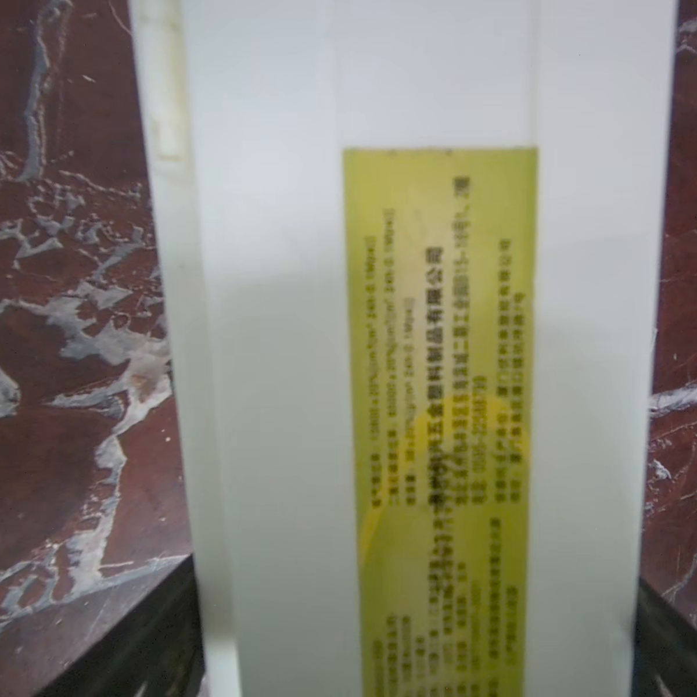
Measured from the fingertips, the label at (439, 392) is 53 mm away.
